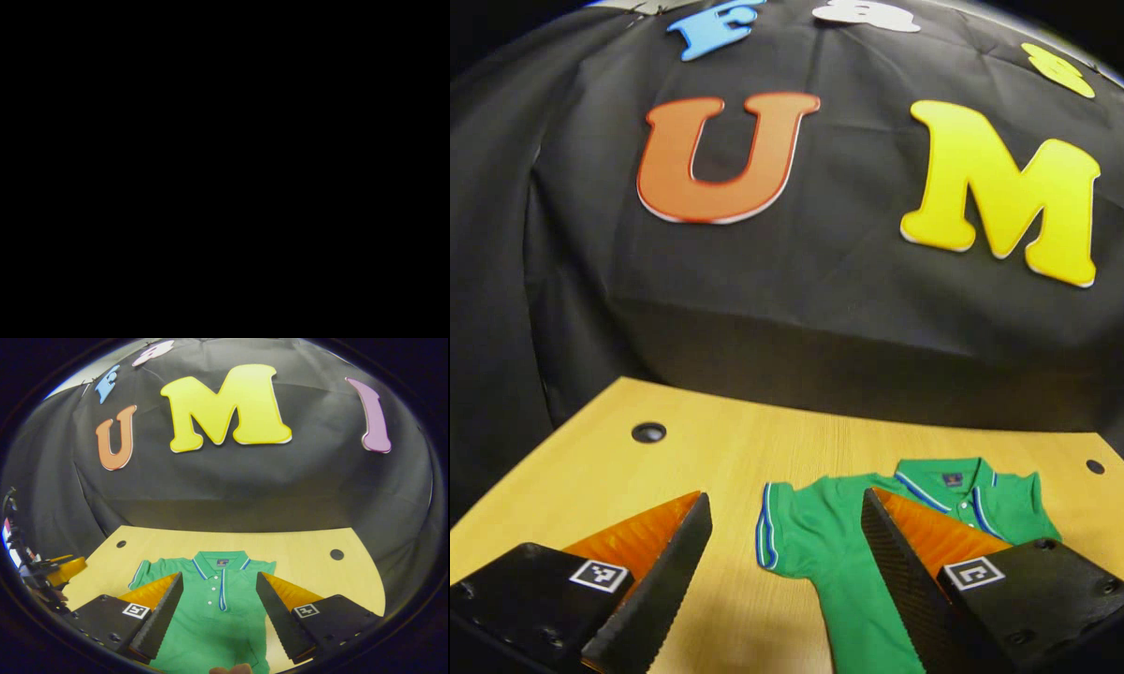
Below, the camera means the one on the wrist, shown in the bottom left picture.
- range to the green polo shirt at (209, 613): 26.5 cm
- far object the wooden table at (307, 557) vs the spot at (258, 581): the wooden table at (307, 557)
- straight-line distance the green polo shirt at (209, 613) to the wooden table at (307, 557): 34.2 cm
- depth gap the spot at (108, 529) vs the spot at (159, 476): 24.5 cm
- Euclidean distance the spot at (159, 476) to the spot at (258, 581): 46.0 cm
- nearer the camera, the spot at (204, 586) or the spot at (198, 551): the spot at (204, 586)
